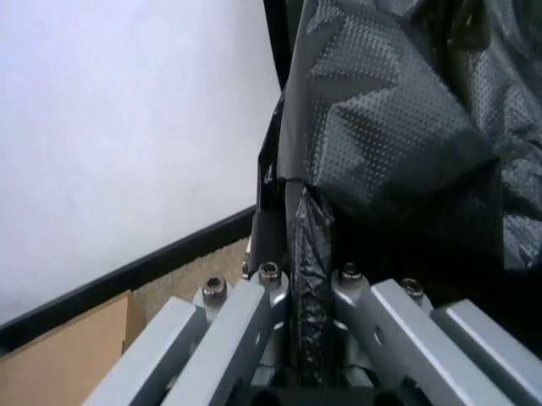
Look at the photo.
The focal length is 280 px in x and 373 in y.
* **the garbage bag seen at (306, 279) depth (from camera) (metres):** 0.10
* **distance from the surface at (306, 265) to the surface at (35, 190) (metres):** 0.51
* **the surface at (69, 245) range from camera (metres):** 0.49
* **the surface at (217, 270) camera distance (metres):** 0.55
